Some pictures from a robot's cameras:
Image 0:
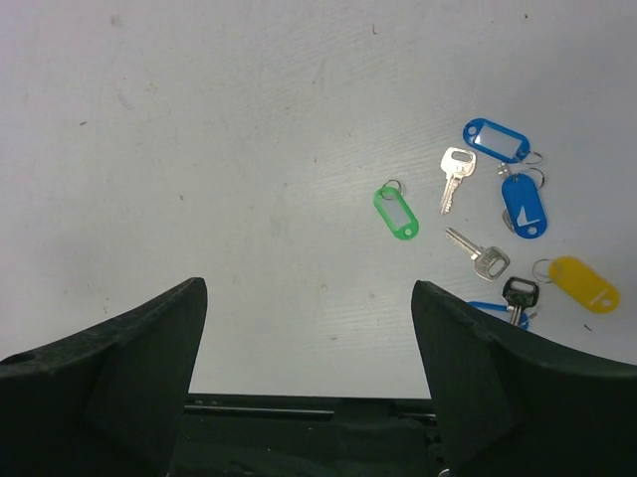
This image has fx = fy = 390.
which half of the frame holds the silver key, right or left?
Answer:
right
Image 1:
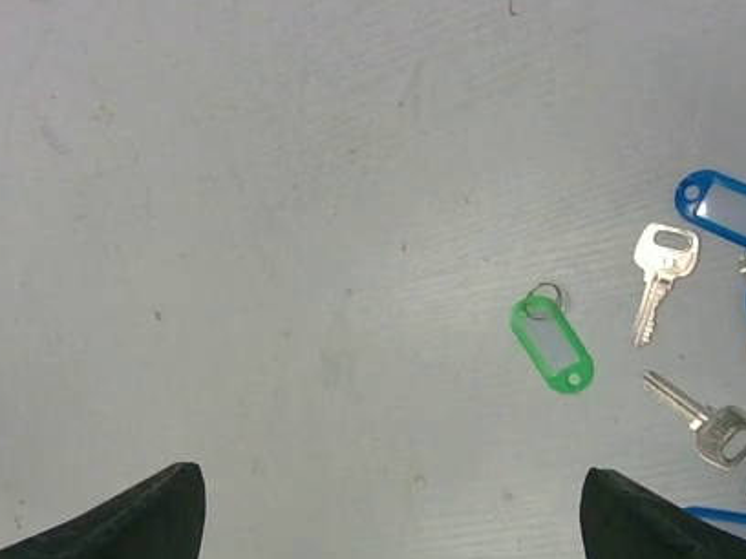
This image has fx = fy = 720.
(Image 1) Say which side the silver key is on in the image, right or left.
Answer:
right
